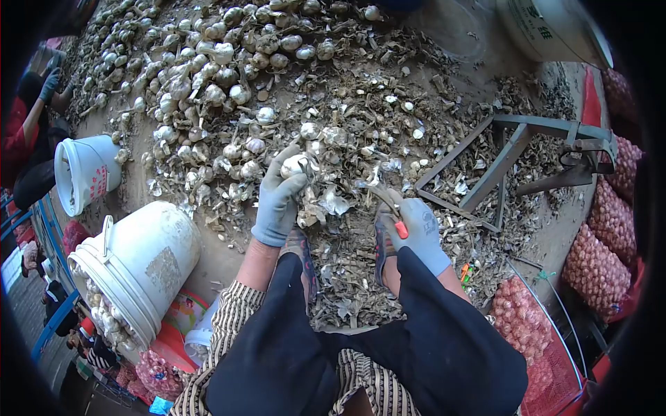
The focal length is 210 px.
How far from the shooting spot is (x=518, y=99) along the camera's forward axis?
359 mm

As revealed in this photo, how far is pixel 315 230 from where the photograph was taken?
0.551 meters

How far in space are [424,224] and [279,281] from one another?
25.6 centimetres

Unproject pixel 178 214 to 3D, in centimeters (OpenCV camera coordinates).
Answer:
(-44.5, 2.0, 54.5)

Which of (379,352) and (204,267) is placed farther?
(204,267)

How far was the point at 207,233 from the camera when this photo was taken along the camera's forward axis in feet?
1.951

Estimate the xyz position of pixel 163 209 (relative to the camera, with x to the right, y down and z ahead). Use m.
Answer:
(-0.481, 0.004, 0.509)

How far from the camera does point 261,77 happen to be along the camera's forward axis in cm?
41.7

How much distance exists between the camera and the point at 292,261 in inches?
14.52

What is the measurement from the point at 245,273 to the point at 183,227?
14.12 inches

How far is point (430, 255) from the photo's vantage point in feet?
1.094

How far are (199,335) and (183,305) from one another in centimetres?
29.8

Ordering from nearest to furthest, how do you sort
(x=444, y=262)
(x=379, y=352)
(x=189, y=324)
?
(x=379, y=352) < (x=444, y=262) < (x=189, y=324)

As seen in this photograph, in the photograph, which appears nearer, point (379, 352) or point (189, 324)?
point (379, 352)

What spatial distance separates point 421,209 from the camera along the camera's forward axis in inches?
14.27

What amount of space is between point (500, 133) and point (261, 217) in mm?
633

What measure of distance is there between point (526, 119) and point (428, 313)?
442 mm

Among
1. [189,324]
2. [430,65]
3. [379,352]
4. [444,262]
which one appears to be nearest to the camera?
[379,352]

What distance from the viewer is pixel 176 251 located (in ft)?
1.541

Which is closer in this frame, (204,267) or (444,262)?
(444,262)

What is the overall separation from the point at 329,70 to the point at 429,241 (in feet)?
1.347

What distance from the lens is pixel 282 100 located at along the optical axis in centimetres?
44.8

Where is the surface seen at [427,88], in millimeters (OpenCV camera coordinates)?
(256, -295, 421)
